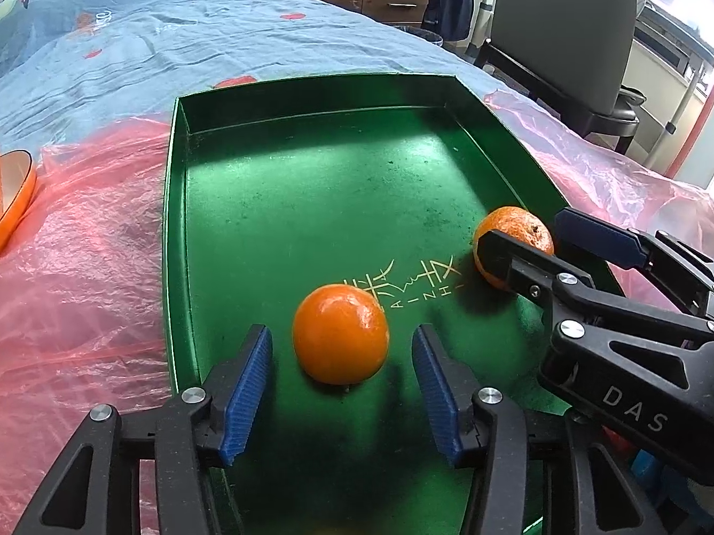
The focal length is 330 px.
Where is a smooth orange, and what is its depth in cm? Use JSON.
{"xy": [340, 333], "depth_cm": 10.9}
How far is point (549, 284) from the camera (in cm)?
9.7
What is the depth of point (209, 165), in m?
0.20
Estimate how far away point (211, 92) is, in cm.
19.1
